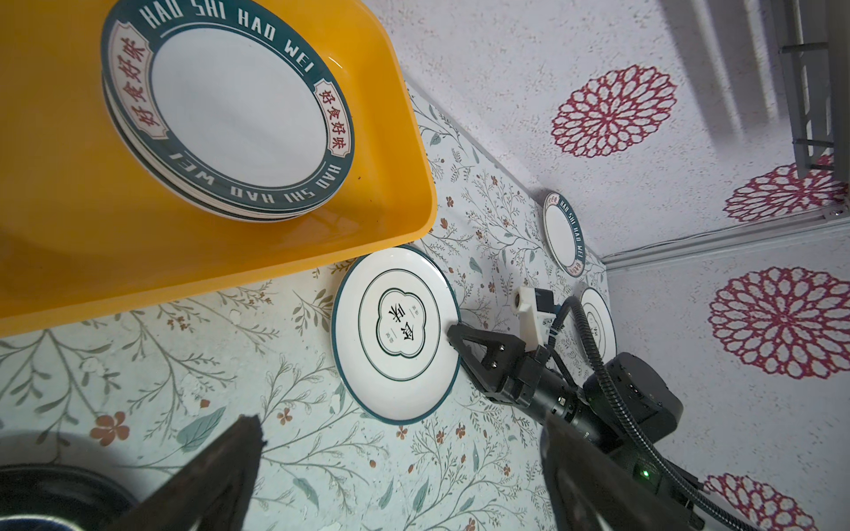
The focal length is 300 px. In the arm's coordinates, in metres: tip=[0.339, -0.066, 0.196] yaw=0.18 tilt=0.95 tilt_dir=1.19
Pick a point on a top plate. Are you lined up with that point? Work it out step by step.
Top plate: pixel (226, 93)
Going straight down, the gripper lands at: (253, 390)
Offset right in the picture ≈ -0.058 m
Offset up in the picture ≈ 0.211 m
Picture right, in the arm's axes = (cos(yaw), sin(yaw)) = (cos(0.18), sin(0.18)) = (0.984, 0.179)
Picture up, in the arm's axes = (-sin(yaw), cos(yaw)) = (-0.179, 0.984)
Move = offset right × picture right + offset up × picture up = -0.058 × (0.984, 0.179) + 0.211 × (-0.179, 0.984) = (-0.095, 0.197) m
Target = tip + move = (0.339, -0.066) + (-0.095, 0.197) = (0.244, 0.131) m
Length of the move = √((-0.095)² + 0.197²) = 0.219 m
Lined up (within 0.02 m)? 0.219 ≥ 0.02, so no
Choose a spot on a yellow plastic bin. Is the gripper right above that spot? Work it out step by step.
Yellow plastic bin: pixel (107, 246)
Going straight down, the gripper lands at: (253, 390)
Offset right in the picture ≈ -0.106 m
Offset up in the picture ≈ 0.092 m
Picture right, in the arm's axes = (cos(yaw), sin(yaw)) = (cos(0.18), sin(0.18)) = (0.984, 0.179)
Picture up, in the arm's axes = (-sin(yaw), cos(yaw)) = (-0.179, 0.984)
Move = offset right × picture right + offset up × picture up = -0.106 × (0.984, 0.179) + 0.092 × (-0.179, 0.984) = (-0.121, 0.072) m
Target = tip + move = (0.339, -0.066) + (-0.121, 0.072) = (0.218, 0.006) m
Length of the move = √((-0.121)² + 0.072²) = 0.141 m
Lined up (within 0.02 m)? 0.141 ≥ 0.02, so no
